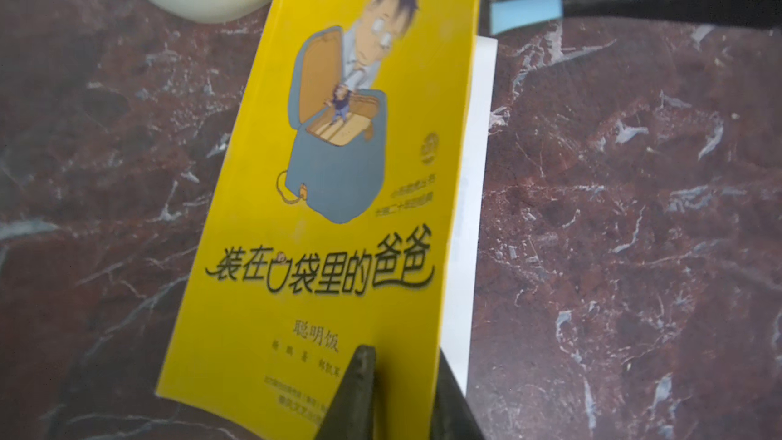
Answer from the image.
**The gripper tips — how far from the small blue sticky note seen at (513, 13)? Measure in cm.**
I'd put it at 10.6 centimeters.

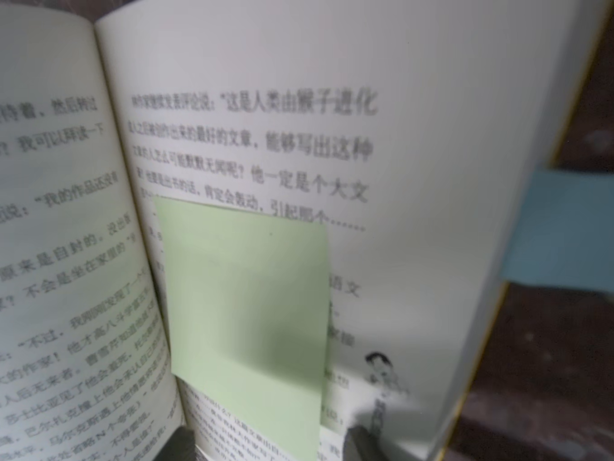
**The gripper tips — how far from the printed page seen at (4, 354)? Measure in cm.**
I'd put it at 9.0 centimeters.

